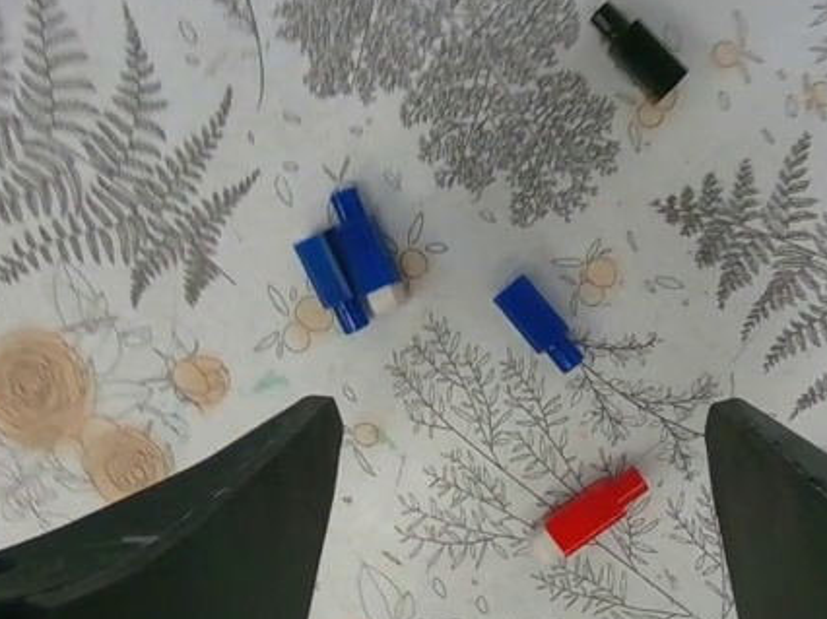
For an observer opposite the camera and looking at it, does the blue cap near (315,251) appear to the right of the red cap near (595,509)?
A. no
B. yes
Answer:
B. yes
With the camera looking straight north, which compass direction, west or east, leads from the blue cap near (315,251) toward the red cap near (595,509)?
A. west
B. east
Answer:
B. east
